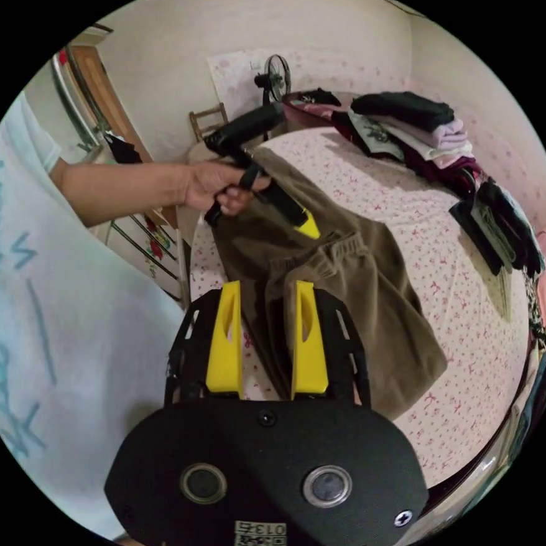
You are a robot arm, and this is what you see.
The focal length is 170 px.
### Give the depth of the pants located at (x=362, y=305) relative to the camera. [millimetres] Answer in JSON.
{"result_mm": 236}

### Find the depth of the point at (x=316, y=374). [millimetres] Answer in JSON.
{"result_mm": 61}

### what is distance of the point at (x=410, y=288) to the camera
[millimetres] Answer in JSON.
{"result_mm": 247}

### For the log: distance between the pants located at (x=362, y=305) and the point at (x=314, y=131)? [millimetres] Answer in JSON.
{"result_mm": 754}

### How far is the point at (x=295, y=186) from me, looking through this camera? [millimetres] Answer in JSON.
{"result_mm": 371}

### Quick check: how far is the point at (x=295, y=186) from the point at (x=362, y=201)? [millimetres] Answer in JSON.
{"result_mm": 169}

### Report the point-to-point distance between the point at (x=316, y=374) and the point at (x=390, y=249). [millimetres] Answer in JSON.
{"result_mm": 304}

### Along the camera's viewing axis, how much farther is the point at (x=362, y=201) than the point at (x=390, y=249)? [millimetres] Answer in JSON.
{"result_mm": 103}

